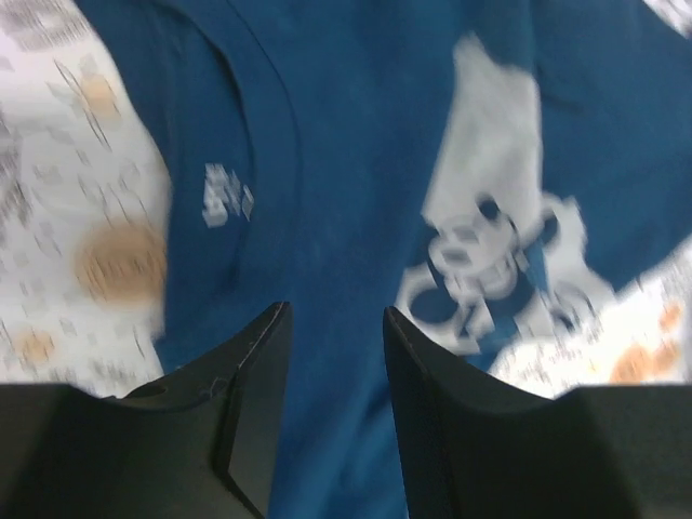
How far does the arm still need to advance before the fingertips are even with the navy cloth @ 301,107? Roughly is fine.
I'd say 91 mm.
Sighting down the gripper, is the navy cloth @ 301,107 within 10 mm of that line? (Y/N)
N.
